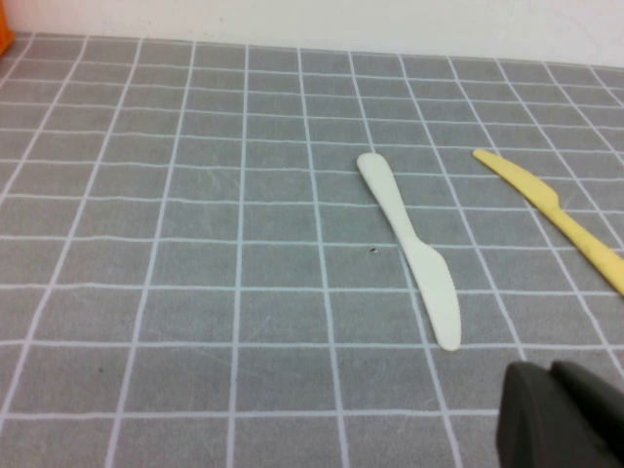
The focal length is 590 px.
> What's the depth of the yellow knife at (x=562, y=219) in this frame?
The yellow knife at (x=562, y=219) sits about 39.7 cm away.
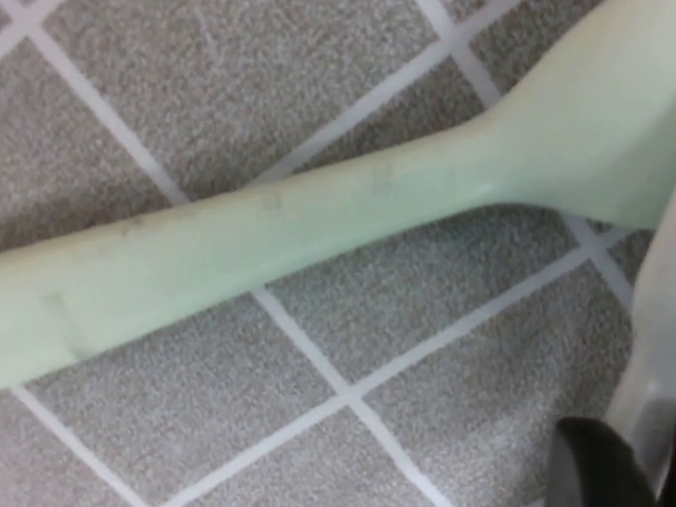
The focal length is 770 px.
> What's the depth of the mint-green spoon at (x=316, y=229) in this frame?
The mint-green spoon at (x=316, y=229) sits about 10.4 cm away.
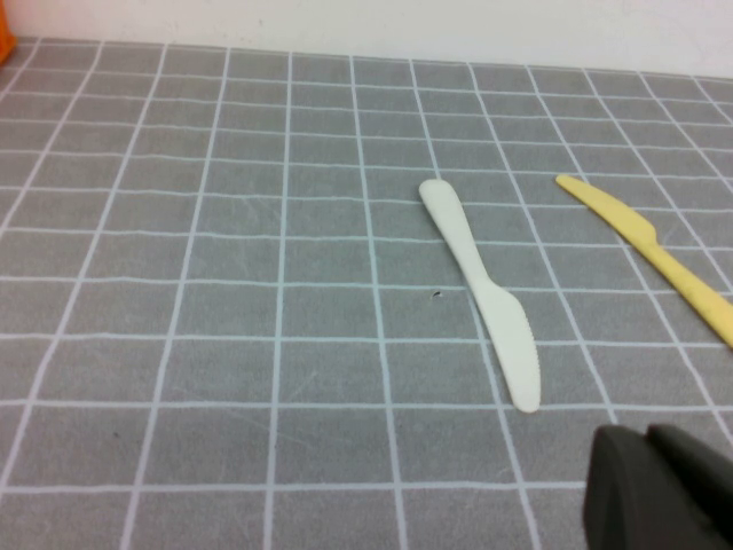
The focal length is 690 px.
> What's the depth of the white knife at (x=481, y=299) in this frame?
The white knife at (x=481, y=299) sits about 35.9 cm away.
